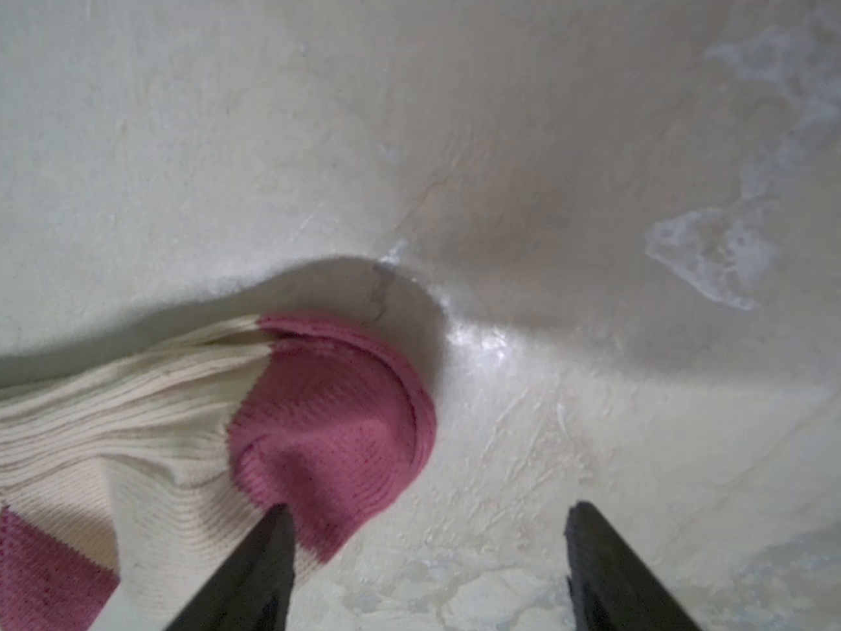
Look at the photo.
the sock at <103, 477> distance (gripper tips): 4.6 inches
